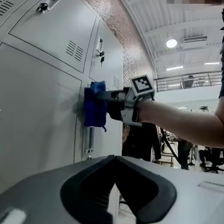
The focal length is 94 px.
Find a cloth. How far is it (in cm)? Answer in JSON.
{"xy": [93, 105], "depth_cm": 31.0}
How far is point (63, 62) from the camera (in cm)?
25.7
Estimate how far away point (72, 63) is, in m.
0.284
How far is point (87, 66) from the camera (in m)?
0.341
